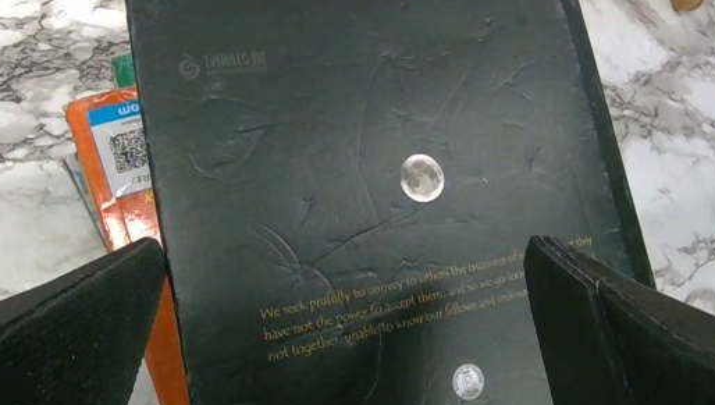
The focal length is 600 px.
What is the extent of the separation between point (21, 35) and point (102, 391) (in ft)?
0.923

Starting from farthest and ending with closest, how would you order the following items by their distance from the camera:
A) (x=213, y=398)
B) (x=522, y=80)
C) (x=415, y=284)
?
(x=522, y=80) → (x=415, y=284) → (x=213, y=398)

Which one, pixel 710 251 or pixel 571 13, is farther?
pixel 710 251

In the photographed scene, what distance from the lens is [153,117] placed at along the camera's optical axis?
0.156m

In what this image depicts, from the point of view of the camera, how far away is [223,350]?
0.151 m

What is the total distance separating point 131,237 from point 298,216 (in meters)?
0.056

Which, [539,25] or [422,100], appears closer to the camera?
[422,100]

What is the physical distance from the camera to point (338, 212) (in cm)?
16.6

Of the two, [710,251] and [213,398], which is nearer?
[213,398]

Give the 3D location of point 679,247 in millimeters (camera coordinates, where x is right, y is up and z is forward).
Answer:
(265, -37, 489)

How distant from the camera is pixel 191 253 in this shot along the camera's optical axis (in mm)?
152

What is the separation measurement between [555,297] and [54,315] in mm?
94

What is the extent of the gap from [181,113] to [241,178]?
23 mm

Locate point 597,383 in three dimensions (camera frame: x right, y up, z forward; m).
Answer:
(0.042, -0.032, 0.106)

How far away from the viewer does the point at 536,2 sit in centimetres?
20.3

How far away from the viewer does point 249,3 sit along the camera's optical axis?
16.9cm

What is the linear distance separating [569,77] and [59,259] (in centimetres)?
26.2

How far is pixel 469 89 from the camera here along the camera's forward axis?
0.187 m

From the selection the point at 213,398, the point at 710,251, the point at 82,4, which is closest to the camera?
the point at 213,398

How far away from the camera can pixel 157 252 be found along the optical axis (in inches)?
5.66

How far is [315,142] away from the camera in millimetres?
168

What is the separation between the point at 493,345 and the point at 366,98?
0.080m

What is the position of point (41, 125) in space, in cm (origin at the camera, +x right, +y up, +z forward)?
(-16.8, 4.1, 32.2)
